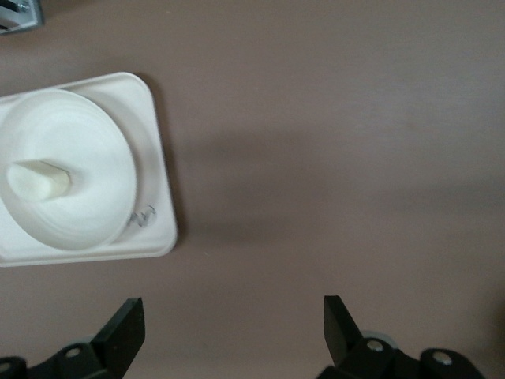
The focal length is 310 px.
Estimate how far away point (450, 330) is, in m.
0.343
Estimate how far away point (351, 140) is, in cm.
32.5
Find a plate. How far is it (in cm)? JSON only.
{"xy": [57, 128], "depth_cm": 38.4}
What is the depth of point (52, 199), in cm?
40.5
